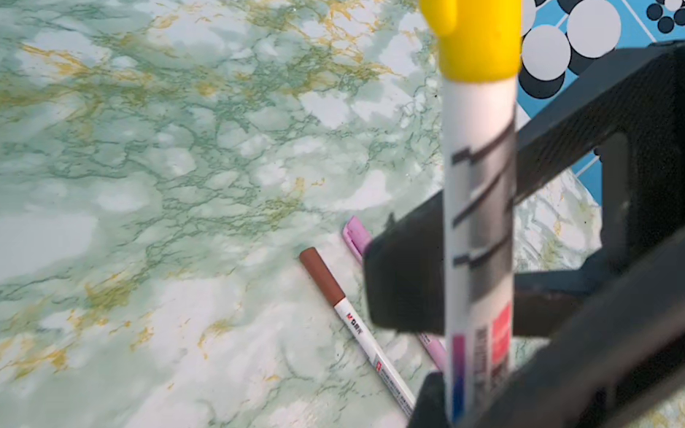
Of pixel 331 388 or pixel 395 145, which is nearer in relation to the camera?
pixel 331 388

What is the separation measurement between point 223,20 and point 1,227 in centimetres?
22.9

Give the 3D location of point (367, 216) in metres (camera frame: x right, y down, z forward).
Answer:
(0.024, 0.000, 0.424)

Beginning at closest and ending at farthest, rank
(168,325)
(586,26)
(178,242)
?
(168,325) < (178,242) < (586,26)

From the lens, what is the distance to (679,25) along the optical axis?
1.667 ft

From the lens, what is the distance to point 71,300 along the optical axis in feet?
1.024

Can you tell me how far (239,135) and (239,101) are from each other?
0.033m

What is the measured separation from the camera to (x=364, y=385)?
0.355 m

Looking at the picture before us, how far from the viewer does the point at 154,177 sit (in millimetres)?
363

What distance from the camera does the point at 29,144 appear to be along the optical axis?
0.341 m

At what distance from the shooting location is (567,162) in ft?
0.281

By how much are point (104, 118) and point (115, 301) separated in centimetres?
11.9

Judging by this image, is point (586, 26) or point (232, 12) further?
point (586, 26)

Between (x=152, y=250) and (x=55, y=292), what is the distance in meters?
0.048

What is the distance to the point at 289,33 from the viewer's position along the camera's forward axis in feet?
1.613

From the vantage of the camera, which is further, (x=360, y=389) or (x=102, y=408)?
(x=360, y=389)

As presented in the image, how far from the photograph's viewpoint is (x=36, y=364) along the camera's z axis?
294 mm

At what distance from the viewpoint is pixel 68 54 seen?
0.378 m

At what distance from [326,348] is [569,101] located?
29.0 centimetres

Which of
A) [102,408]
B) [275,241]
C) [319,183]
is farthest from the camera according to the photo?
[319,183]

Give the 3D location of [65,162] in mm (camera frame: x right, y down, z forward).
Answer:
(-158, -34, 344)

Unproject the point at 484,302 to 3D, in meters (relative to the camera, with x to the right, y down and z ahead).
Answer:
(0.020, 0.011, 0.068)

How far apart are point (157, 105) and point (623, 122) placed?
35.8 centimetres
